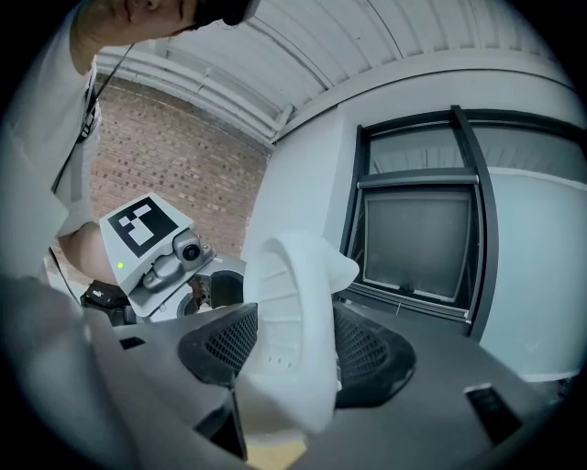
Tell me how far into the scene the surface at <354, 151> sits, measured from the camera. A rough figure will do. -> approximately 43 in
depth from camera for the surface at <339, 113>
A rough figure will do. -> approximately 40 in
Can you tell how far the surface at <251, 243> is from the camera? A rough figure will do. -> approximately 59 in
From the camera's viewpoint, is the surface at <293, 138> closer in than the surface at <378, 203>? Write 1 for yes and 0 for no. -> 0
